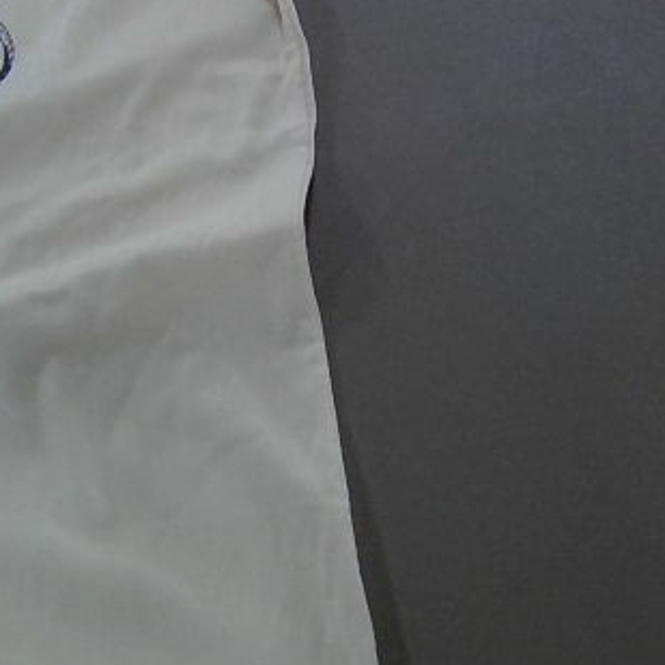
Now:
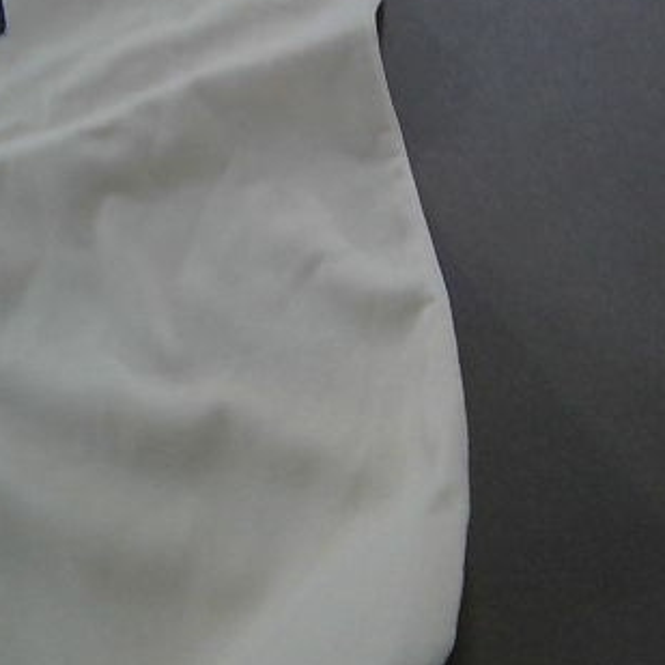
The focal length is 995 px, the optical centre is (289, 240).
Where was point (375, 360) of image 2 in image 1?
[279, 536]
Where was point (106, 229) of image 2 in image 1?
[48, 385]
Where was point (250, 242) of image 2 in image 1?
[176, 409]
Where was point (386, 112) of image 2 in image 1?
[307, 291]
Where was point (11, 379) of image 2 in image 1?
out of view
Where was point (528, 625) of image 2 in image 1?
out of view
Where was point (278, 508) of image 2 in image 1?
out of view
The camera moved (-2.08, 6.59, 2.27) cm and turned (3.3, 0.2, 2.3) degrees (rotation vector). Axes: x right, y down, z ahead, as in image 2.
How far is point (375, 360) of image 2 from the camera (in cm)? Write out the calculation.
Match in image 1: (279, 536)
Lens distortion: small
Without the rotation = (279, 536) rotated by (-3.3, -0.2, -2.3) degrees = (289, 600)
Shift in y = 600 - 360 = 240 px
Pixels from centre = 600 - 240 = 360 px
Depth = (focal length * move down - pixels from centre * move ahead) / shift = (995 * 6.59 - 360 * 2.27) / 240 = (6557.05 - 817.2) / 240 = 5739.85 / 240 = 23.9 cm
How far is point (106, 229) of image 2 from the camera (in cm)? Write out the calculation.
Match in image 1: (48, 385)
Lens distortion: small
Without the rotation = (48, 385) rotated by (-3.3, -0.2, -2.3) degrees = (49, 454)
Shift in y = 454 - 229 = 225 px
Pixels from centre = 454 - 240 = 214 px
Depth = (focal length * move down - pixels from centre * move ahead) / shift = (995 * 6.59 - 214 * 2.27) / 225 = (6557.05 - 485.78) / 225 = 6071.27 / 225 = 27.0 cm
